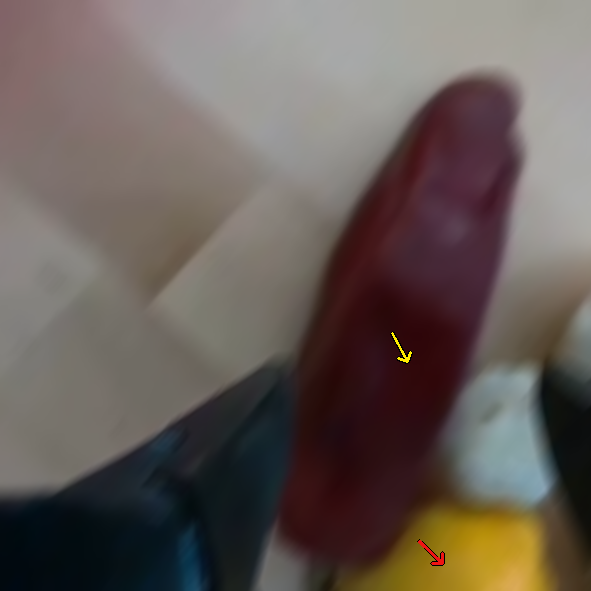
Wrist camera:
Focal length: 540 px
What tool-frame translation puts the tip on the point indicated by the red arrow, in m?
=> Right by 0.005m, down by 0.044m, back by 0.004m.
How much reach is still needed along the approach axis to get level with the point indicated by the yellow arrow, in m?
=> 0.011m.
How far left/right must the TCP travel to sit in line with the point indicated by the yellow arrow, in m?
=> Left by 0.003m.
